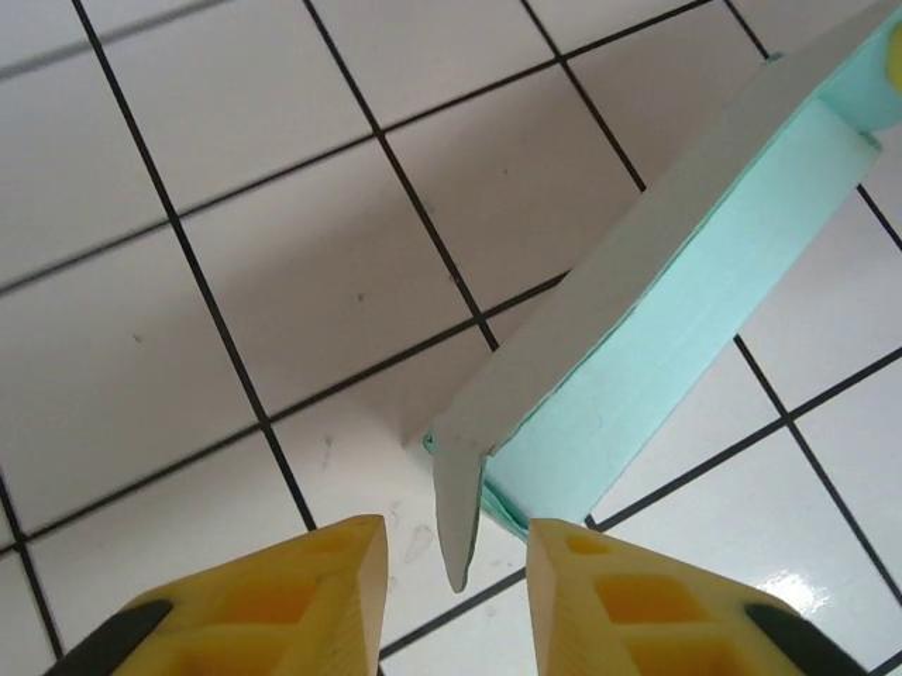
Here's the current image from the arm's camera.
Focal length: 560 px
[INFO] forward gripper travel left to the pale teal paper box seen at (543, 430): 5.1cm.
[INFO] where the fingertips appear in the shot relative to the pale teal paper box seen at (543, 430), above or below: Below.
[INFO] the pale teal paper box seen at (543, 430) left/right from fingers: Right: 2.3cm.
